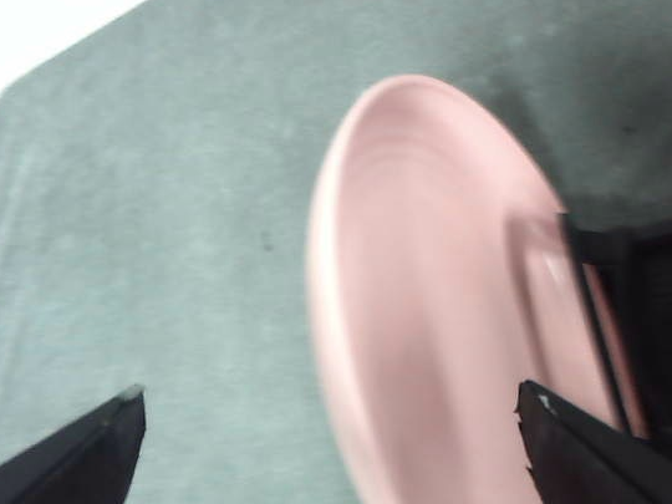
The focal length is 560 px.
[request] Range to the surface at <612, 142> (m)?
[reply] The range from the camera to the surface at <612, 142> is 0.313 m.
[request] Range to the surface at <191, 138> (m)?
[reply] The range from the camera to the surface at <191, 138> is 0.475 m.
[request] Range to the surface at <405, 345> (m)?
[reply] The range from the camera to the surface at <405, 345> is 0.196 m.
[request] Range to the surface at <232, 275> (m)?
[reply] The range from the camera to the surface at <232, 275> is 0.416 m.
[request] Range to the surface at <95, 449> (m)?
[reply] The range from the camera to the surface at <95, 449> is 0.100 m.
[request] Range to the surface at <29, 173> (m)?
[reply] The range from the camera to the surface at <29, 173> is 0.578 m.
